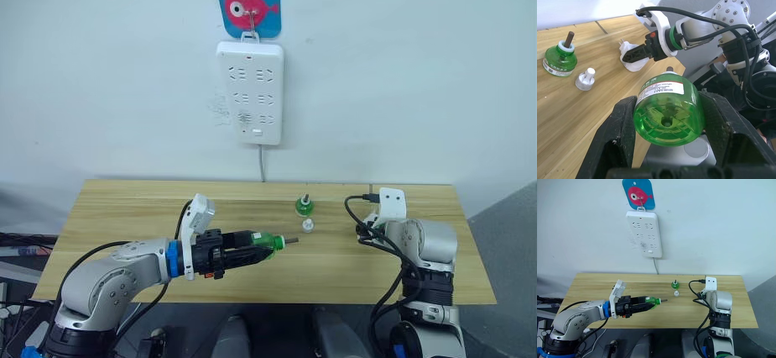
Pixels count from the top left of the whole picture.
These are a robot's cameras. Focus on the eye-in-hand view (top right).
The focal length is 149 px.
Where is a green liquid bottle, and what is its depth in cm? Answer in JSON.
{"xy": [667, 111], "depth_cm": 8.2}
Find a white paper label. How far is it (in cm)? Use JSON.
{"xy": [662, 87], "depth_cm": 8.7}
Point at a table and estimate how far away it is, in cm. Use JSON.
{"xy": [581, 108], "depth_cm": 24.2}
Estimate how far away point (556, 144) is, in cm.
19.9
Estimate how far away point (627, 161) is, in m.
0.066
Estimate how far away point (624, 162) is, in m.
0.064
